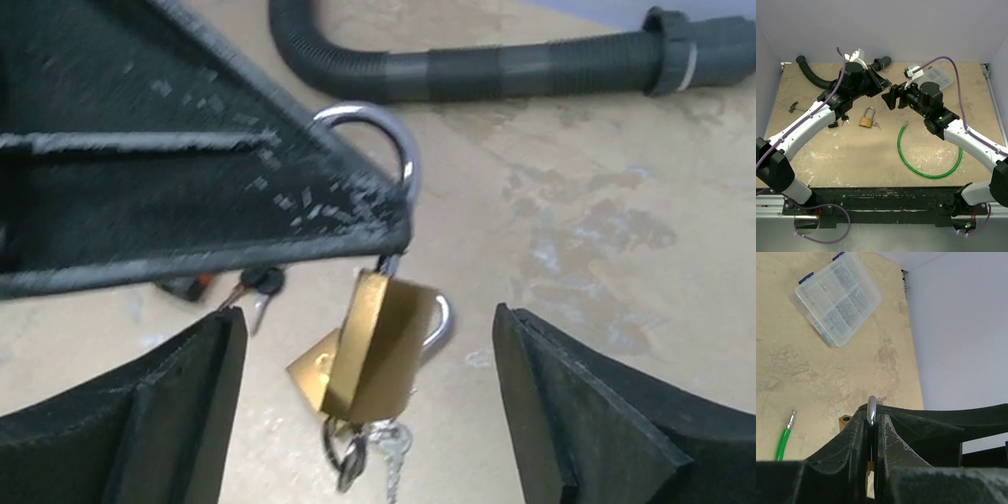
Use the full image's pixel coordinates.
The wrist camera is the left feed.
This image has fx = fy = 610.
Seen from the camera, the brass padlock located at (379,334) lies at a depth of five inches.
